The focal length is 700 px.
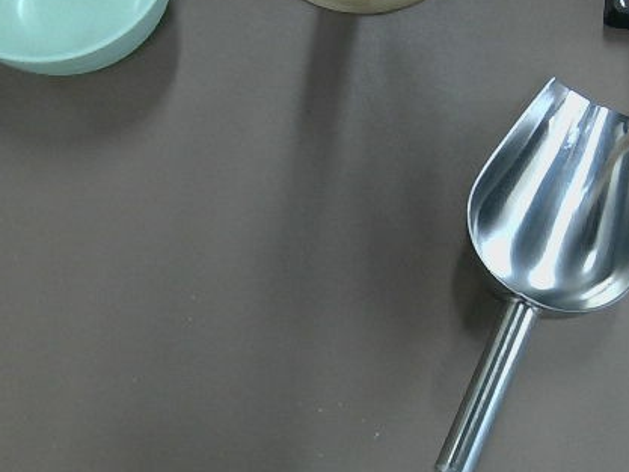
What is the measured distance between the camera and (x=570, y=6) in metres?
0.430

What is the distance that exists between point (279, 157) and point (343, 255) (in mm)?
69

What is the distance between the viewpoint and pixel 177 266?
0.400 metres

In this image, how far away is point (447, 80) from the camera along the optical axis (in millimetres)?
421

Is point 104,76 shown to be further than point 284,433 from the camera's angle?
Yes

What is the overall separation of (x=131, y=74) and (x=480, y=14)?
215mm

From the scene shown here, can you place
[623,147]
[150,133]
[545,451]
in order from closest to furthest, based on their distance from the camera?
[545,451] < [623,147] < [150,133]

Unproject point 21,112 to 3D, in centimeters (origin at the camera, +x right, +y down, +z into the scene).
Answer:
(-17.1, -7.2, 42.5)

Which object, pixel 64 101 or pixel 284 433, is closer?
pixel 284 433

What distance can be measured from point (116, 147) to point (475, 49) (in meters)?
0.222

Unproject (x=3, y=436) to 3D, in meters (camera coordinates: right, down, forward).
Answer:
(-0.166, 0.108, 0.381)

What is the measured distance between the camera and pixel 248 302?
393 mm

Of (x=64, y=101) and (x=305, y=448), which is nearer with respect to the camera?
(x=305, y=448)

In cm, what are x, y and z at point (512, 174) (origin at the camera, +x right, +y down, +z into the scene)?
(10.8, -3.4, 37.5)

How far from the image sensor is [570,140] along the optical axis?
0.393 m

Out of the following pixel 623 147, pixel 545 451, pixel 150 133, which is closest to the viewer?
pixel 545 451

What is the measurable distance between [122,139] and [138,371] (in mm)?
135

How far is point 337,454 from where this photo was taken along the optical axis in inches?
14.65

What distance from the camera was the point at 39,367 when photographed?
389 millimetres

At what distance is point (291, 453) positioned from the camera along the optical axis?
14.69 inches

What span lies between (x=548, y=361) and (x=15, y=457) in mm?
293

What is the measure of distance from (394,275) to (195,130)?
14.5cm

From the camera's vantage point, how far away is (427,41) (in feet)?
1.402
